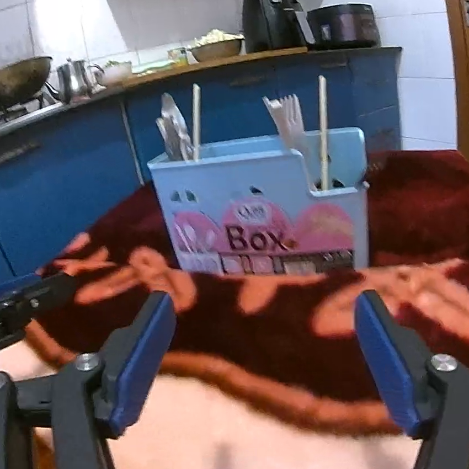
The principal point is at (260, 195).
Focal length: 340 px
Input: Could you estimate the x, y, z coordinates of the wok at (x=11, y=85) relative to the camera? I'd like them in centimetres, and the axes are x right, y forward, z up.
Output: (-62.1, 62.8, 30.5)
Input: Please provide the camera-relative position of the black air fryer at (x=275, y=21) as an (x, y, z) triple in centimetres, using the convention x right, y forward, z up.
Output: (4.8, 113.1, 70.3)
